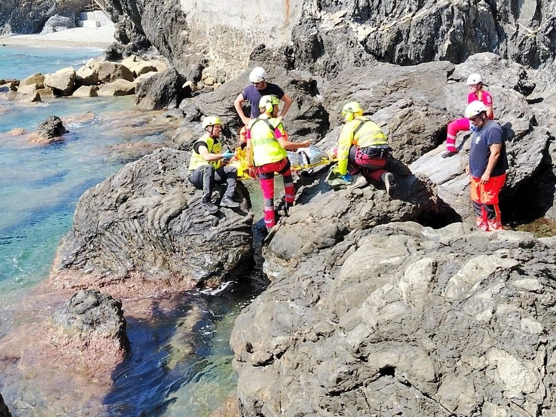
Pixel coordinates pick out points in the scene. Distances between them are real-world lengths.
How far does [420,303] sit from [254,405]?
1.78 m

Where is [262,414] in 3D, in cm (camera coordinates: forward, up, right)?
(510, -178, -13)

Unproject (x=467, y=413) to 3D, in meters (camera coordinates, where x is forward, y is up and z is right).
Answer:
(3.97, -1.36, 1.25)

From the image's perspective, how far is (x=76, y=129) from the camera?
19.5 m

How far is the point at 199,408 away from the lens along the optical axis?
5.99 meters

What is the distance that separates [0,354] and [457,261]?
5.45 meters

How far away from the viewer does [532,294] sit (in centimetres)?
411

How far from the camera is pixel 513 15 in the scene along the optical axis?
13.4 metres

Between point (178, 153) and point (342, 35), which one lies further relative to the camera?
point (342, 35)

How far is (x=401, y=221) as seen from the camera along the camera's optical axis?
7761 millimetres

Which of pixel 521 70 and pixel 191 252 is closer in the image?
pixel 191 252

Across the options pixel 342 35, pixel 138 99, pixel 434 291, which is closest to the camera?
pixel 434 291

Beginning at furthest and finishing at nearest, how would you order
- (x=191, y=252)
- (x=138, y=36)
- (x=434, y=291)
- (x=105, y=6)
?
(x=105, y=6), (x=138, y=36), (x=191, y=252), (x=434, y=291)

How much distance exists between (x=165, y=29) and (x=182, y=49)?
83.1 inches

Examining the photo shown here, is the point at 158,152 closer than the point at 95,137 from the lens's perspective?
Yes

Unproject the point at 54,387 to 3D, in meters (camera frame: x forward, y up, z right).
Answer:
(6.31, -1.94, -2.43)

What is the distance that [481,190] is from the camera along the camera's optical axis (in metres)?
8.19

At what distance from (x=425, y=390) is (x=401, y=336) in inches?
16.2

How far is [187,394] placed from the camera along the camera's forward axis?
6228mm

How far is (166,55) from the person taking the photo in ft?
94.9

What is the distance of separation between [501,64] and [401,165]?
5494 millimetres

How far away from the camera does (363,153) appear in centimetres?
796

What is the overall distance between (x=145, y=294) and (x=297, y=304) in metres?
3.38
